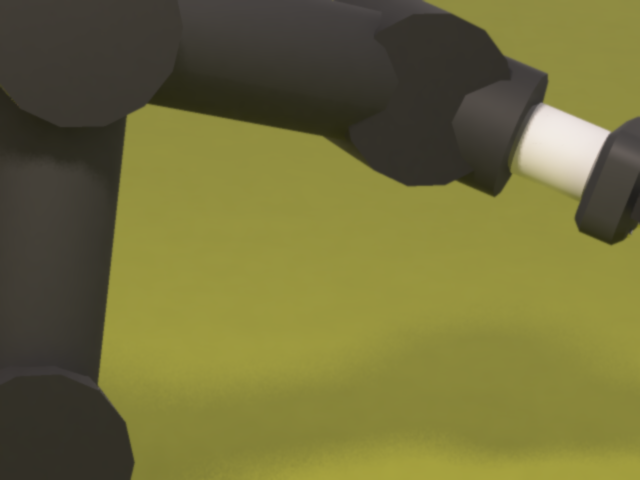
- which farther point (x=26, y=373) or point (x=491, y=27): Point (x=491, y=27)
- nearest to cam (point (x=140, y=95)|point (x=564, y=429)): Point (x=140, y=95)
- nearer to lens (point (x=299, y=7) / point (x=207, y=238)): Point (x=299, y=7)
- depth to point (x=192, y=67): 4.3 feet
